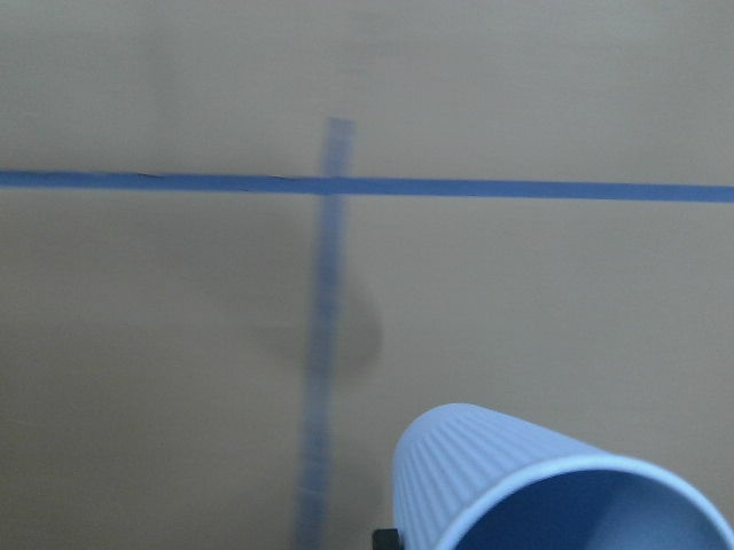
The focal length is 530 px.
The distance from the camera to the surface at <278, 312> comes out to 30.2 centimetres.
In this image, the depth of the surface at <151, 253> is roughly 29.7 centimetres.
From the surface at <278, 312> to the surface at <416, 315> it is 7.9 centimetres.
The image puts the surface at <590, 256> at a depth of 31.2 centimetres.
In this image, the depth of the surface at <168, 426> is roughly 30.3 centimetres.
